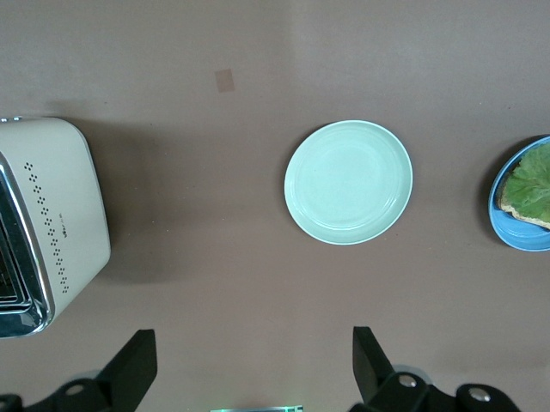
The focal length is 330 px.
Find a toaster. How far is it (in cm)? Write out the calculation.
Pixel: (54, 236)
Opposite edges: (54, 318), (55, 118)
Size in pixels = sqrt((55 - 54)^2 + (318 - 118)^2) = 200 px
Actual size ≈ 26.4 cm
Distance = focal length * actual size / size in pixels = 330 * 26.4 / 200 = 43.6 cm
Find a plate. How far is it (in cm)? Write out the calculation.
Pixel: (348, 178)
Opposite edges: (284, 182), (412, 182)
Size in pixels = 412 - 284 = 128 px
Actual size ≈ 20.1 cm
Distance = focal length * actual size / size in pixels = 330 * 20.1 / 128 = 51.8 cm
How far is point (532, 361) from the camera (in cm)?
67.4
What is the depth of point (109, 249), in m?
0.536
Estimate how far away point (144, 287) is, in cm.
59.0
